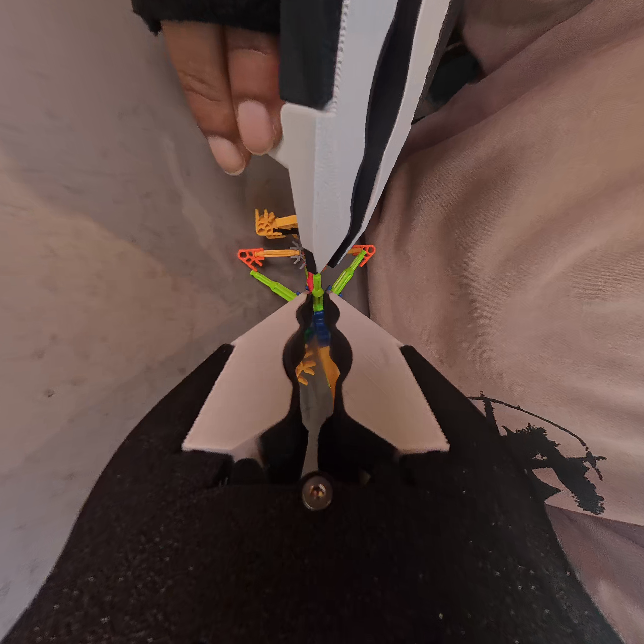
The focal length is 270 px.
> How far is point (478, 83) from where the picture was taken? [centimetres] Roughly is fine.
24
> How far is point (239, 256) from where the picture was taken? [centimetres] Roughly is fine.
15
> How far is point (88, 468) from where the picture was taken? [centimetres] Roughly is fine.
10
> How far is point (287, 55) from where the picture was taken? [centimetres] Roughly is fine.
6
